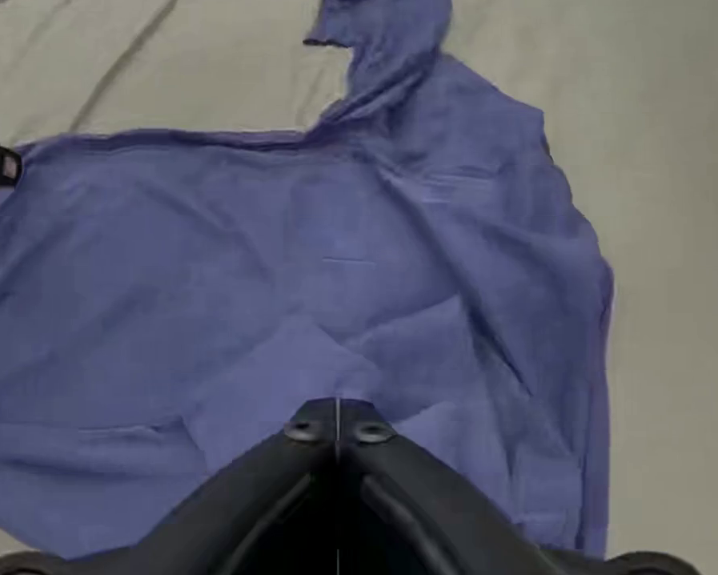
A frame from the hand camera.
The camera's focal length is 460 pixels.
**What is the distance between the camera and the surface at 463,60? (Unit: centimetres)**
35.2 centimetres

**farther from camera: the surface at 610,66 or the surface at 279,347?**
the surface at 610,66

**distance camera the surface at 649,3
(Unit: centimetres)**
35.8 centimetres

**If I'm looking through this camera, how far away is the surface at 394,231? (Unit: centimetres)**
28.4 centimetres

**Tell me the distance between the camera and the surface at 445,271. (Unit: centimetres)**
26.8 centimetres

**Estimate the distance from the camera to the surface at 289,118. (Unit: centimetres)**
35.2 centimetres

